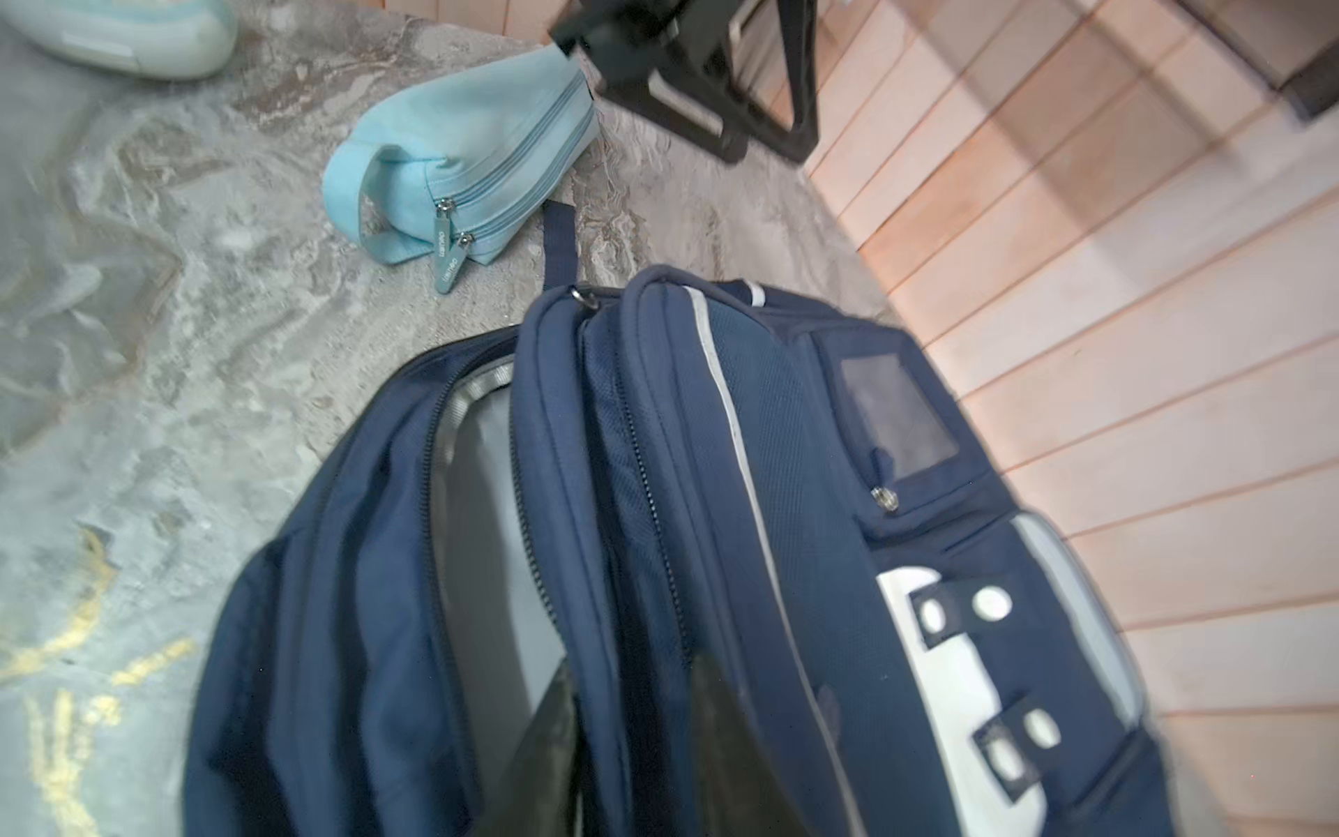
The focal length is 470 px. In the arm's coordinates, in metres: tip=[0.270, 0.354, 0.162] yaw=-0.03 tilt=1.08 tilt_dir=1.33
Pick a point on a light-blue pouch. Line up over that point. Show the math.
Light-blue pouch: pixel (465, 172)
Where the gripper would land: (509, 707)
Gap right in the picture ≈ -0.071 m
Gap up in the picture ≈ 0.257 m
Picture right, in the arm's axes = (cos(yaw), sin(yaw)) = (cos(-0.03), sin(-0.03)) = (1.000, -0.030)
Picture up, in the arm's axes = (-sin(yaw), cos(yaw)) = (0.030, 1.000)
Move = gap right · picture right + gap up · picture up = -0.071 · (1.000, -0.030) + 0.257 · (0.030, 1.000) = (-0.063, 0.259) m
Goal = tip + move = (0.270, 0.354) + (-0.063, 0.259) = (0.207, 0.613) m
Length of the move = √((-0.063)² + 0.259²) = 0.267 m
Lined up before the move (within 0.02 m)? 0.267 ≥ 0.02, so no
